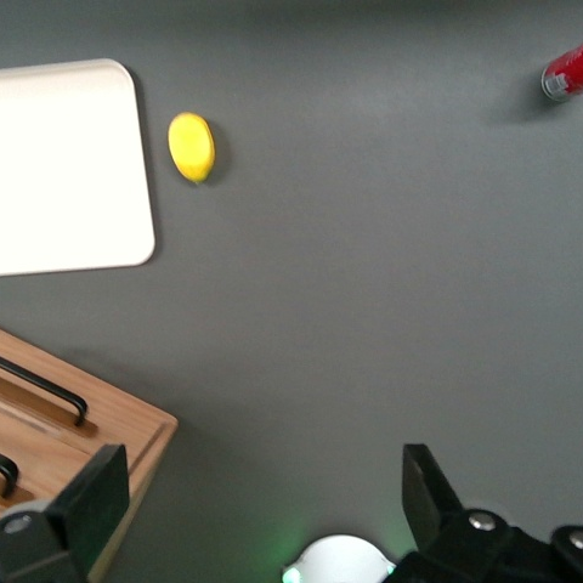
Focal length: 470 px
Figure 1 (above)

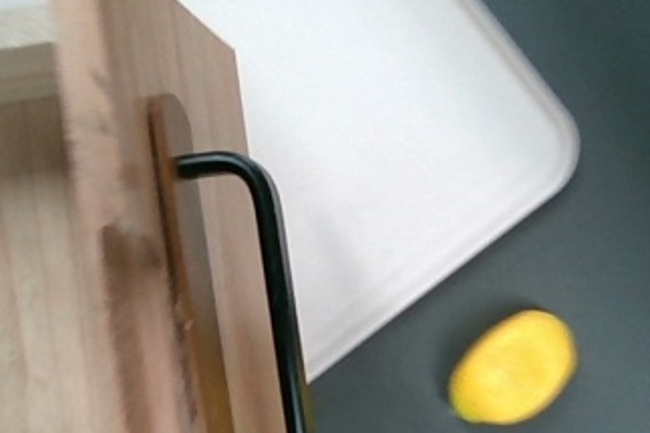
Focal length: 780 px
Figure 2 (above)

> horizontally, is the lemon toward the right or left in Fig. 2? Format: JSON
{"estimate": "right"}
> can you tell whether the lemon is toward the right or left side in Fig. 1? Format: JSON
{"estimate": "left"}
